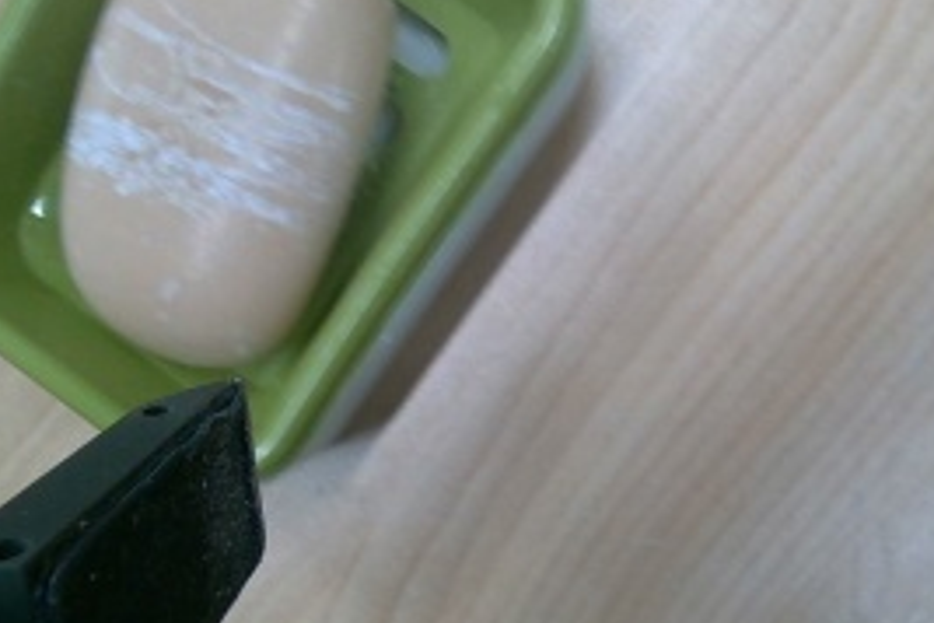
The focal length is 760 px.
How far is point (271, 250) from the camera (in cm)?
14.1
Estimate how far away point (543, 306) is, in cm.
17.2
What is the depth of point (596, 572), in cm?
17.9
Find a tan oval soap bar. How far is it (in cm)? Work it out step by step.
Location: (239, 61)
Edges: (75, 123), (352, 185)
Size in pixels = sqrt((352 - 75)^2 + (185 - 123)^2) = 284 px
Actual size ≈ 5.3 cm
Distance from the camera = focal length * actual size / size in pixels = 760 * 5.3 / 284 = 14.2 cm
